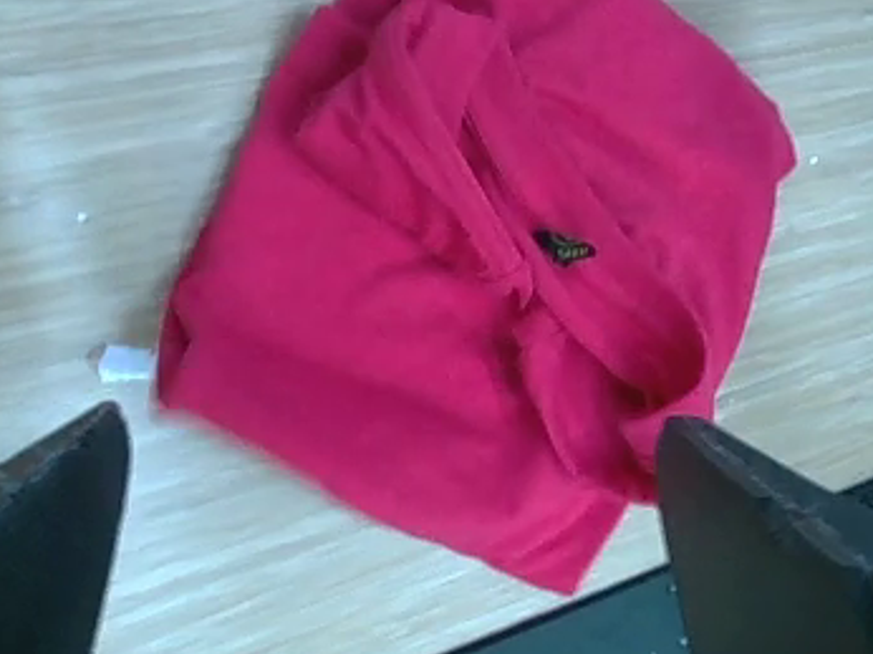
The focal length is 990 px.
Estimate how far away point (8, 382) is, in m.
0.315
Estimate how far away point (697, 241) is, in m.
0.370
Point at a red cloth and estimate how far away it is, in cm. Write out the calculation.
Location: (374, 321)
Opposite edges: (264, 97), (735, 350)
Size in the image = sqrt((735 - 264)^2 + (350 - 97)^2) = 535 px
Real size: about 20.2 cm
Depth = focal length * real size / size in the image = 990 * 20.2 / 535 = 37.4 cm
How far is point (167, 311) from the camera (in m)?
0.327
